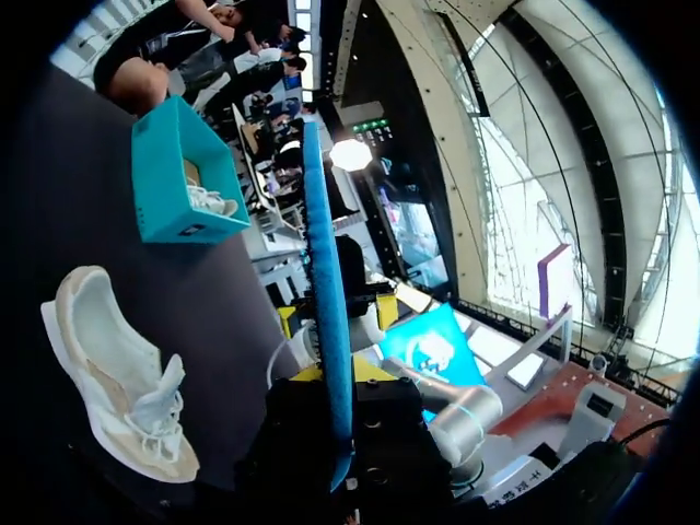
From where the picture was taken, pixel [391, 185] is about 6.4 metres away.
Pixel [351, 156] and pixel [391, 185] are 1.9 metres apart.
Seen from the camera, pixel [400, 352] lies at a depth of 1.6 metres.
The estimated depth of pixel [520, 245] from the camera is 4.0 metres.
Between pixel [351, 156] and pixel [465, 266], the object deeper in the scene is pixel [465, 266].
The direct distance between pixel [498, 241] and pixel [499, 282] works out to 1.0 metres.
